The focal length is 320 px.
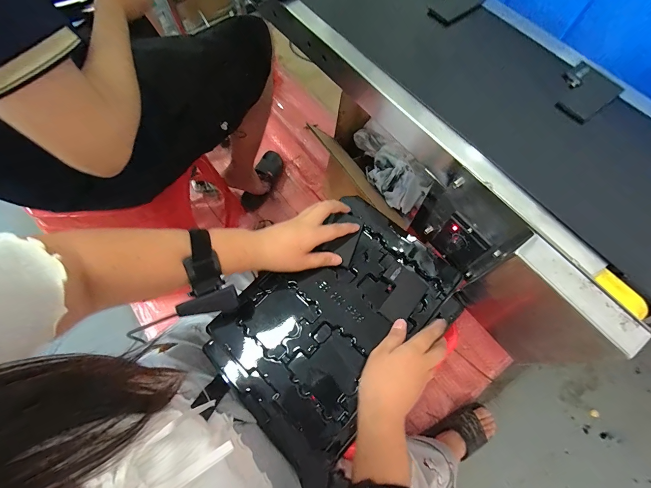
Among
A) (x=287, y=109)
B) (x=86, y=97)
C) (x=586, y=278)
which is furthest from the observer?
(x=287, y=109)

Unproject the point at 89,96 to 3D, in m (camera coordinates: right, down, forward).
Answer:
(-0.249, -0.156, 0.333)

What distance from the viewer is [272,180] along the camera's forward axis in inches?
48.66

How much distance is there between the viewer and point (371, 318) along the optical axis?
423mm

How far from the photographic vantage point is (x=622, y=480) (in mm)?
892

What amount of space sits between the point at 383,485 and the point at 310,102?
1.423m

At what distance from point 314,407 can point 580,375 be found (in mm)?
1066

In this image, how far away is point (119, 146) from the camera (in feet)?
1.317

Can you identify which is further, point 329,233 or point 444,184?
point 329,233

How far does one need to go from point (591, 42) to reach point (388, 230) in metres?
0.463

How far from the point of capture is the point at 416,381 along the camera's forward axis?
0.358 metres

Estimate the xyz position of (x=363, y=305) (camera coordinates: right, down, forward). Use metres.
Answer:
(0.051, 0.084, 0.430)

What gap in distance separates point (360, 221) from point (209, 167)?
2.511 ft

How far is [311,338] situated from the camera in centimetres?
41.5

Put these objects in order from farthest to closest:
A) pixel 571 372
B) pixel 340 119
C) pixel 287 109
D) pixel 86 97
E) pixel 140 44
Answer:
pixel 287 109, pixel 571 372, pixel 340 119, pixel 140 44, pixel 86 97

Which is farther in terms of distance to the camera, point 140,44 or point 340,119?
point 340,119

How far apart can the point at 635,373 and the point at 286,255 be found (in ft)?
4.060

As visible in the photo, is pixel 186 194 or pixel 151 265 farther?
pixel 186 194

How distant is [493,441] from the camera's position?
0.945 m

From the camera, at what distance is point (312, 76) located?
142.3 centimetres

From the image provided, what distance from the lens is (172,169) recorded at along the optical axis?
64.6cm

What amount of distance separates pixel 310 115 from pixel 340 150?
66.0 centimetres

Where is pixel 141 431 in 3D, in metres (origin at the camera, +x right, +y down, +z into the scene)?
(-0.105, 0.107, 0.181)
